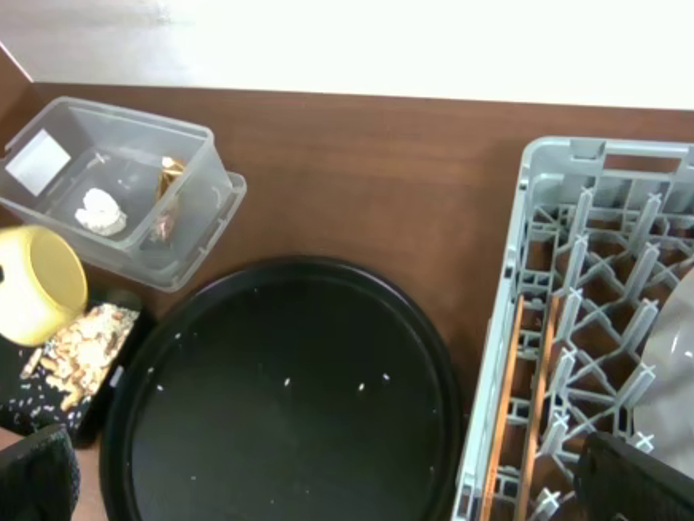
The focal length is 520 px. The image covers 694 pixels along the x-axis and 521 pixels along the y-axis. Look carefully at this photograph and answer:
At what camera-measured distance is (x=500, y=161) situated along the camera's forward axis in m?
0.64

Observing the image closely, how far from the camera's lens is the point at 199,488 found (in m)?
0.49

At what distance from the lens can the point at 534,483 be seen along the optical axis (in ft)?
1.40

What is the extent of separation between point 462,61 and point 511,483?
1.624 feet

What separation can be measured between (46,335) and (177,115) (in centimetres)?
48.6

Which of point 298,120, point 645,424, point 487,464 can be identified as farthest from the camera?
point 298,120

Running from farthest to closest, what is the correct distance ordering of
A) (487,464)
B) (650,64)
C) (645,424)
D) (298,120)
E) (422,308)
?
1. (298,120)
2. (650,64)
3. (422,308)
4. (645,424)
5. (487,464)

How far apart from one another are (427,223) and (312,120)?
26.1 centimetres

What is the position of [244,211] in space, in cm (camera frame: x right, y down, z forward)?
(-13.7, -6.6, 68.4)

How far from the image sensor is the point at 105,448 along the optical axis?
0.51 m

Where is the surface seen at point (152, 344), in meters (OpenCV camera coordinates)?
(-0.222, 0.096, 0.575)

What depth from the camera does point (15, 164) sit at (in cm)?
70.7

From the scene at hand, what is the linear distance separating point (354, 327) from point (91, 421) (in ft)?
0.98

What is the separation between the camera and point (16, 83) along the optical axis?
0.98 metres

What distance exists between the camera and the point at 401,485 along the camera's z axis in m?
0.46

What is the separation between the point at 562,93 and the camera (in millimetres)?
658

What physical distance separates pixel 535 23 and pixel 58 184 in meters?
0.69

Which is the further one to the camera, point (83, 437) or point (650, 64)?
point (650, 64)

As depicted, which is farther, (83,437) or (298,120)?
(298,120)

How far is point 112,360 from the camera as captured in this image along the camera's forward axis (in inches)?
22.38

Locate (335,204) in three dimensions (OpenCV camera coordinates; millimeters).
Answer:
(-16, -71, 658)

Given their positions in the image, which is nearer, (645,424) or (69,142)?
(645,424)

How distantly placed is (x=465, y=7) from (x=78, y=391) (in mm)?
627
